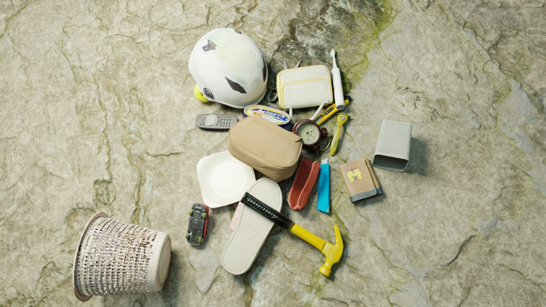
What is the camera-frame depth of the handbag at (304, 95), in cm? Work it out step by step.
Edge pixels: (277, 91), (332, 91)
Real span across the view ≈ 16.6 cm
Span in pixels = 332 - 277 = 55 px
Focal length ≈ 390 px
Depth = focal length × real span / span in pixels = 390 × 16.6 / 55 = 117.7 cm
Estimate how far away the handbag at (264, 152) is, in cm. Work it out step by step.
Edge pixels: (229, 129), (297, 165)
Real span across the view ≈ 21.1 cm
Span in pixels = √((297 - 229)² + (165 - 129)²) = 77 px
Depth = focal length × real span / span in pixels = 390 × 21.1 / 77 = 106.9 cm
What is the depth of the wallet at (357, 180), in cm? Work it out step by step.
Edge pixels: (353, 160), (367, 198)
Real span across the view ≈ 11.2 cm
Span in pixels = √((367 - 353)² + (198 - 160)²) = 40 px
Depth = focal length × real span / span in pixels = 390 × 11.2 / 40 = 109.2 cm
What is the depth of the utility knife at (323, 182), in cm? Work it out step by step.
Edge pixels: (323, 159), (323, 212)
Real span across the view ≈ 14.9 cm
Span in pixels = 212 - 159 = 53 px
Depth = focal length × real span / span in pixels = 390 × 14.9 / 53 = 109.6 cm
